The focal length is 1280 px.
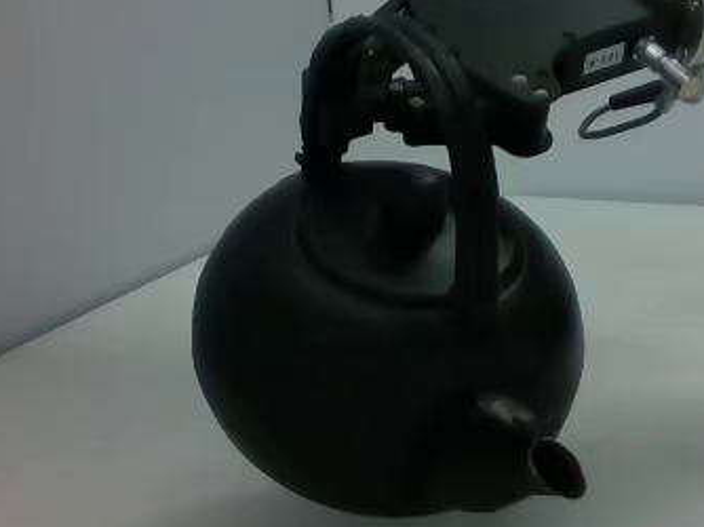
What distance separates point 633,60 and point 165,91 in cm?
40.7

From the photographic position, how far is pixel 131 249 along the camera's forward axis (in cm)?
76.8

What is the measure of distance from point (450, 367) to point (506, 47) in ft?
0.356

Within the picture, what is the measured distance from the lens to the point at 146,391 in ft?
2.006

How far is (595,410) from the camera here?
0.554 meters

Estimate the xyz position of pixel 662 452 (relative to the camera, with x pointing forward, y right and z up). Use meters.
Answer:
(0.510, 0.123, -0.075)

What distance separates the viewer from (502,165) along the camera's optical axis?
950 millimetres

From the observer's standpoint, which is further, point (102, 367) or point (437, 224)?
point (102, 367)

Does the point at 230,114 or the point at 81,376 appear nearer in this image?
the point at 81,376

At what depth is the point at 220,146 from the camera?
0.843m

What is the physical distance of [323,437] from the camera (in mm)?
370

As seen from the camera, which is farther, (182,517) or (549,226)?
(549,226)

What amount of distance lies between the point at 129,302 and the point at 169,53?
6.12 inches

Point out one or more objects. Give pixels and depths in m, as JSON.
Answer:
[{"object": "handle", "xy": [473, 190], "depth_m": 0.352}]

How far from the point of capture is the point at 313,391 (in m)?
0.368

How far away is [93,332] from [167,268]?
4.38 inches

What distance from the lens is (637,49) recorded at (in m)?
0.432

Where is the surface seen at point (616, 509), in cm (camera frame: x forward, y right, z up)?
(46.7, 9.6, -8.9)
